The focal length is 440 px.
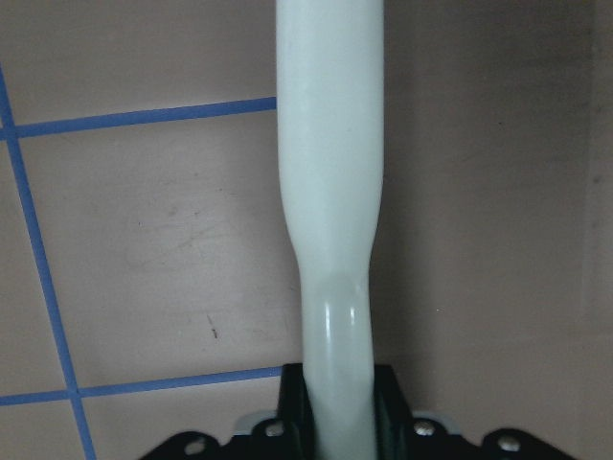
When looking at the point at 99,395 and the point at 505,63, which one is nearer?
the point at 505,63

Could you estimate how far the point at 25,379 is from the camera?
408mm

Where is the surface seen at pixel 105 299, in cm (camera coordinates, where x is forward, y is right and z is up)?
(39.3, -18.0, -6.0)

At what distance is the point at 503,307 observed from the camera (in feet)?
1.33

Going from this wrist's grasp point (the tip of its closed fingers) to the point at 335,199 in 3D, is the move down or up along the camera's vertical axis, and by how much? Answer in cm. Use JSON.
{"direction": "up", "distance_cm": 6.8}

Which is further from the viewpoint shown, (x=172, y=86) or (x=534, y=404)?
(x=534, y=404)

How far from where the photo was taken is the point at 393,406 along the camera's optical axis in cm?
12.6

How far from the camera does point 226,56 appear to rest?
0.35 m

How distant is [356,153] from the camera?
15.4 cm

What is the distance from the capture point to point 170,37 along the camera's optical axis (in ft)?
1.14

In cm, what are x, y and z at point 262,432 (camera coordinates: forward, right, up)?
(11.2, -1.2, -5.1)

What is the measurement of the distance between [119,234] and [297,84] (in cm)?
28.1

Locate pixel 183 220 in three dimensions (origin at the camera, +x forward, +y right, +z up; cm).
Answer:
(38.0, -10.7, 0.9)

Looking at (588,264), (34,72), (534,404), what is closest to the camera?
(34,72)

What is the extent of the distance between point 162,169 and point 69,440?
279mm

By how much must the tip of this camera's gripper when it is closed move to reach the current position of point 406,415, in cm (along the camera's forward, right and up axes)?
(-3.9, 1.4, 0.8)

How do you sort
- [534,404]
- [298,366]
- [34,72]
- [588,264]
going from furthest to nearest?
[534,404] > [588,264] > [34,72] > [298,366]

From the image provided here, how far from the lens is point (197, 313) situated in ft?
1.31

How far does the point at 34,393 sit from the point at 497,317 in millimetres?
434

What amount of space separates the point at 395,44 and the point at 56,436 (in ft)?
1.54

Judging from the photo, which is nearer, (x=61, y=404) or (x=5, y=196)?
(x=5, y=196)

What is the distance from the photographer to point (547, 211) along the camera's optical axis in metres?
0.39

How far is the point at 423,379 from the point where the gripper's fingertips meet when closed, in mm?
290

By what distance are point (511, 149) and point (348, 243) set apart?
28.2 cm

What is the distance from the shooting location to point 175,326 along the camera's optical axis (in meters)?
0.40

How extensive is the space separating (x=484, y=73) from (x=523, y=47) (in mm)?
37

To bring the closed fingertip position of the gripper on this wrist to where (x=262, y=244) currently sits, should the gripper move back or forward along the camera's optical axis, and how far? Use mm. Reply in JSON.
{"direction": "forward", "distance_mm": 227}
